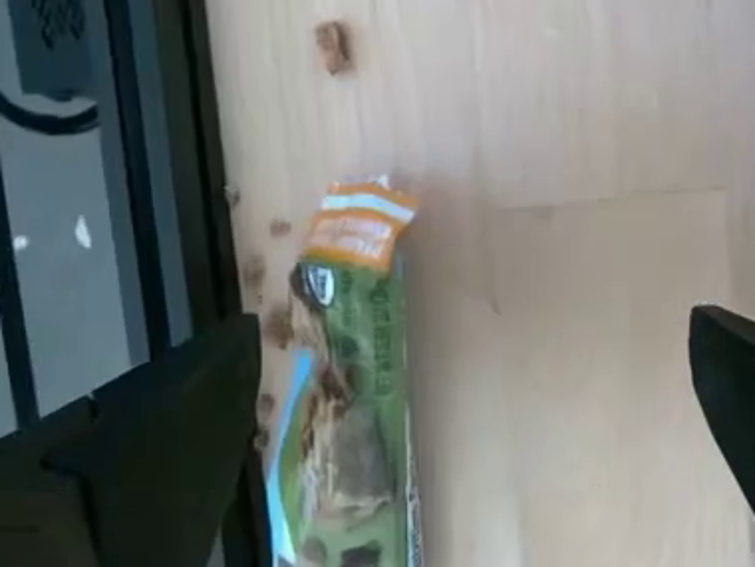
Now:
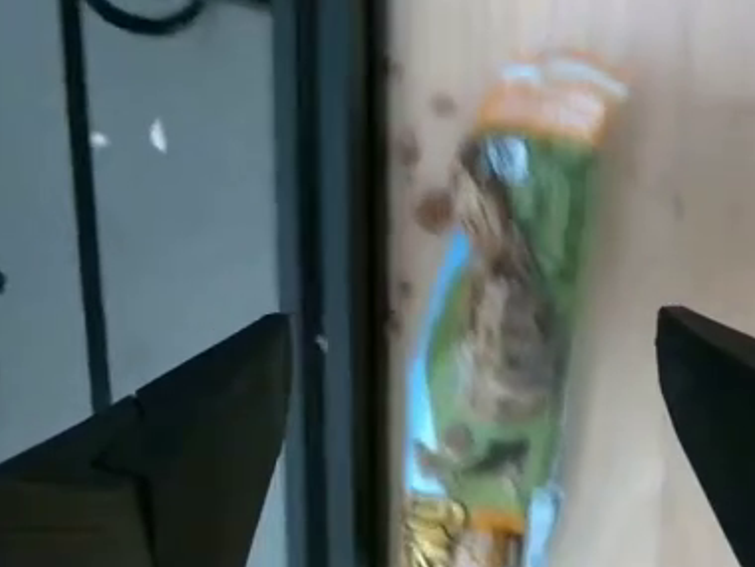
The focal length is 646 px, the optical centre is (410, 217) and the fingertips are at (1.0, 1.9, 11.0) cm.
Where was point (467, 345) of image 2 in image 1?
[309, 462]
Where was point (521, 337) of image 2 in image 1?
[353, 448]
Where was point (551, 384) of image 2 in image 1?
[390, 492]
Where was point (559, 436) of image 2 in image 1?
[408, 536]
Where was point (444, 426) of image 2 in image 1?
[300, 541]
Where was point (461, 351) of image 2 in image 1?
[305, 469]
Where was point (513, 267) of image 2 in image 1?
[337, 384]
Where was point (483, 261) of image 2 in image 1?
[316, 377]
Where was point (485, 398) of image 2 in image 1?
[331, 509]
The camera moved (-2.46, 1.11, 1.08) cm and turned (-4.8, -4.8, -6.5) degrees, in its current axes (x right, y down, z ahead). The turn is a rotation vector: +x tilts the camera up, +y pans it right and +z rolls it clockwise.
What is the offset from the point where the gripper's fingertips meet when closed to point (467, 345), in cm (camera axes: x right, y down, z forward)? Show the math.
In image 1: (309, 462)
Lens distortion: small
Corrected for the turn = (309, 462) rotated by (4.8, 4.8, 6.5) degrees = (343, 390)
Disparity in x = 343 - 467 = -124 px
Pixels from centre = 343 - 410 = -67 px
Depth = (focal length * move right - pixels from centre * move ahead) / disparity = (646 * (-2.46) - (-67) * 1.08) / (-124) = (-1589.16 - (-72.36)) / (-124) = -1516.8 / (-124) = 12.2 cm
Right of the camera = (x - centre x) * depth / focal length = (467 - 410) * 12.2 / 646 = 1.1 cm
Down from the camera = (y - centre y) * depth / focal length = (345 - 217) * 12.2 / 646 = 2.4 cm
Offset = (right, down, depth) - fingertips = (1.1, 2.4, 12.2) - (1.0, 1.9, 11.0) = (0.1, 0.5, 1.2) cm
Would closing now pinch that exact spot? maybe
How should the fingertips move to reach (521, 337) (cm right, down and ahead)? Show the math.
In image 1: (353, 448)
Lens distortion: small
Corrected for the turn = (353, 448) rotated by (4.8, 4.8, 6.5) degrees = (386, 383)
Disparity in x = 386 - 521 = -135 px
Pixels from centre = 386 - 410 = -24 px
Depth = (focal length * move right - pixels from centre * move ahead) / disparity = (646 * (-2.46) - (-24) * 1.08) / (-135) = (-1589.16 - (-25.92)) / (-135) = -1563.24 / (-135) = 11.6 cm
Right of the camera = (x - centre x) * depth / focal length = (521 - 410) * 11.6 / 646 = 2.0 cm
Down from the camera = (y - centre y) * depth / focal length = (337 - 217) * 11.6 / 646 = 2.2 cm
Offset = (right, down, depth) - fingertips = (2.0, 2.2, 11.6) - (1.0, 1.9, 11.0) = (1.0, 0.3, 0.6) cm
Would closing now pinch that exact spot? maybe
